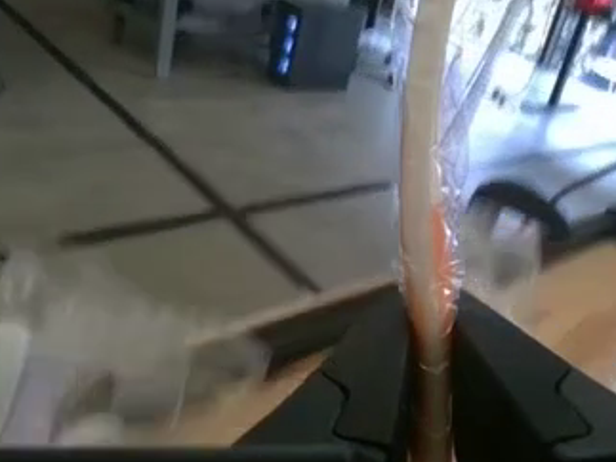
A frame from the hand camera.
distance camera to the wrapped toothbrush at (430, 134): 9.0 cm
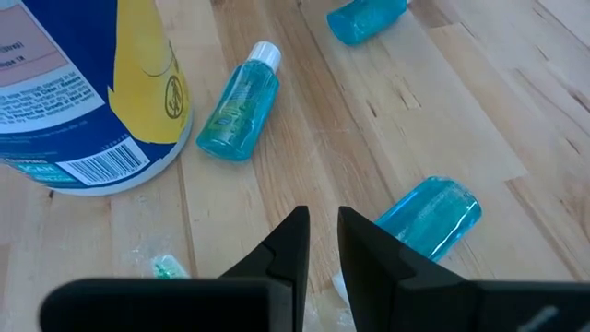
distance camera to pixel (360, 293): 7.9 cm
